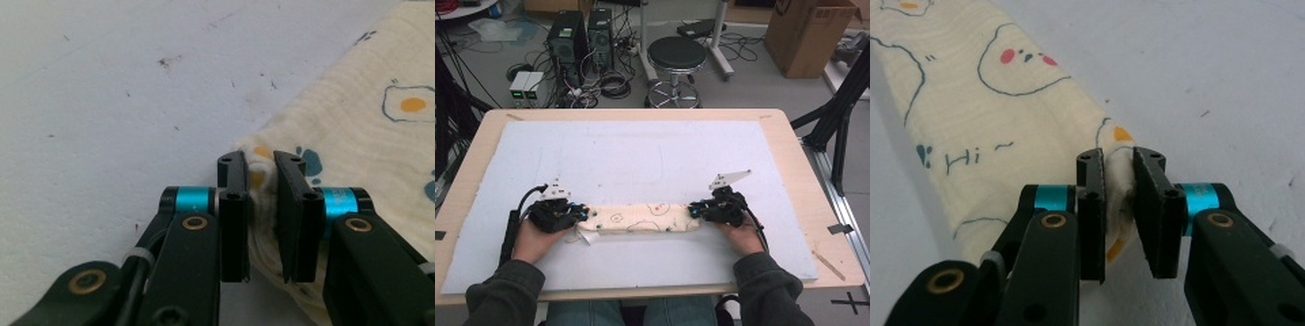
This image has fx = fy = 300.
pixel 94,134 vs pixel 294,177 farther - Pixel 94,134
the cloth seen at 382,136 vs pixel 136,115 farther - Pixel 136,115
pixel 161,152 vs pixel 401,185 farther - Pixel 161,152
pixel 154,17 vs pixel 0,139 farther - Pixel 154,17
